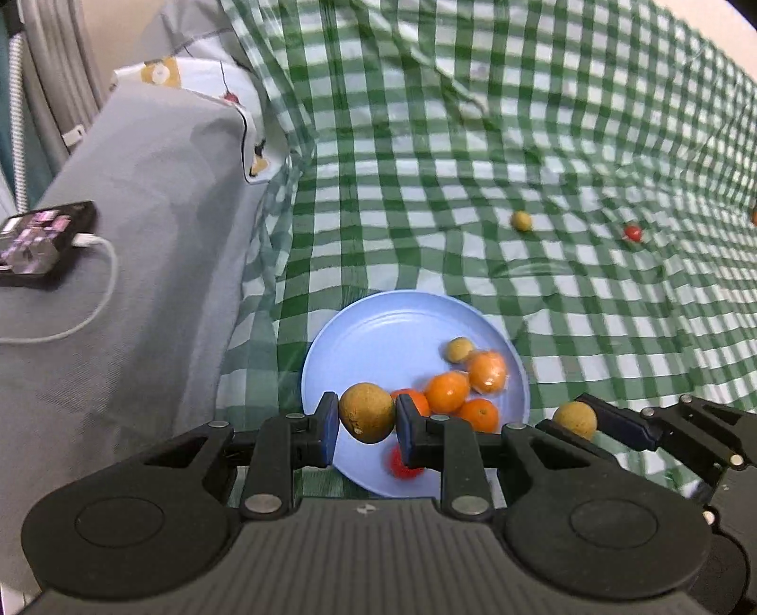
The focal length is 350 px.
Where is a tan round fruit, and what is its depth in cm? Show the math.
Position in the image: (367, 413)
Edges: (367, 382), (367, 443)
Span in the image = 443 - 382 = 61 px
True span ≈ 2.5 cm
Depth = focal length · true span / span in the image = 350 · 2.5 / 61 = 14.3 cm
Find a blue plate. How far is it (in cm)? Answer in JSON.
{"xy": [379, 327], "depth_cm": 33.5}
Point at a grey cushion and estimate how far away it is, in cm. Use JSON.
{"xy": [142, 237], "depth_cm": 23.6}
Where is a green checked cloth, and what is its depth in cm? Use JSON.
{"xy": [473, 166], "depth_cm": 50.5}
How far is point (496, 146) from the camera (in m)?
0.502
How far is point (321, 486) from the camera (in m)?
0.257
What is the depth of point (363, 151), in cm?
51.6
